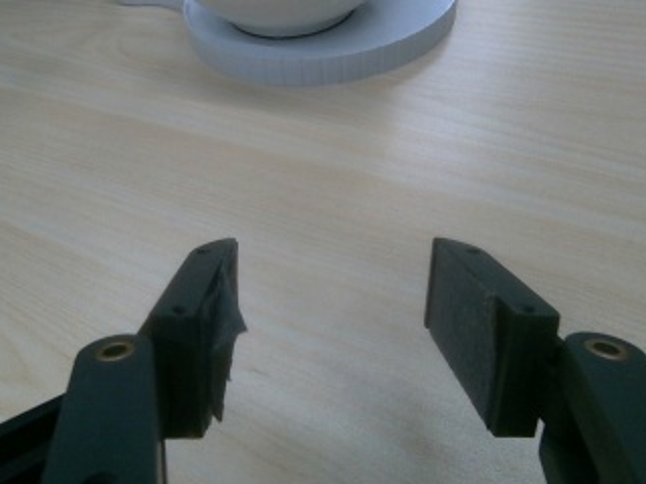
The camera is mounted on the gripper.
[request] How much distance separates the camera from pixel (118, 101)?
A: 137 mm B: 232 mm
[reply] B
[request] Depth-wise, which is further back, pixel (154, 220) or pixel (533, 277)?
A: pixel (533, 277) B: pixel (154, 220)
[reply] B
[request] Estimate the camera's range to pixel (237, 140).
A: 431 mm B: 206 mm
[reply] B
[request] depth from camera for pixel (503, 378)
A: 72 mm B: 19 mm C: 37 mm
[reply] A
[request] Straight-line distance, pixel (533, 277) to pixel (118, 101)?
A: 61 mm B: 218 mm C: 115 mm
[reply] B
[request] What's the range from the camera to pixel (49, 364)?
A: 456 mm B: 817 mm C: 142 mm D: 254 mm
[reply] C
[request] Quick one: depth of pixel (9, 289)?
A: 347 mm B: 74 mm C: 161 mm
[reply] C
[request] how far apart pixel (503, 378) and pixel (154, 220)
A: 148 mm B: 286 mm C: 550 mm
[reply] A
